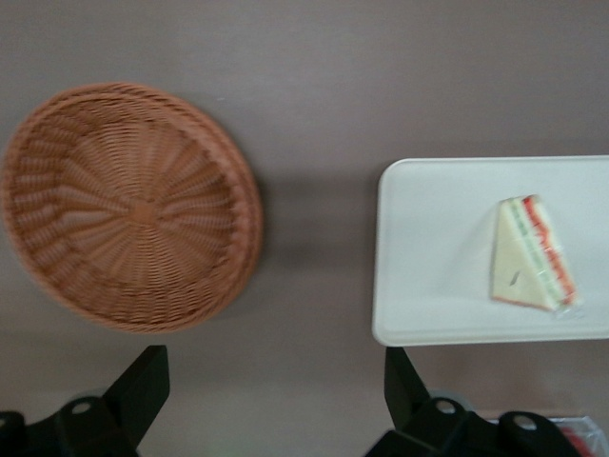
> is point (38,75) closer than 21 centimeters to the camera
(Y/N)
N
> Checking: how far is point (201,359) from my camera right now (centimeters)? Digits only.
53.9
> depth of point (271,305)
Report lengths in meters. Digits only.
0.514
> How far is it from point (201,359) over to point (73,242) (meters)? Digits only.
0.235
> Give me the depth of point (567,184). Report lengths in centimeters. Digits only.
47.3
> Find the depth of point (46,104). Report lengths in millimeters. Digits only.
376
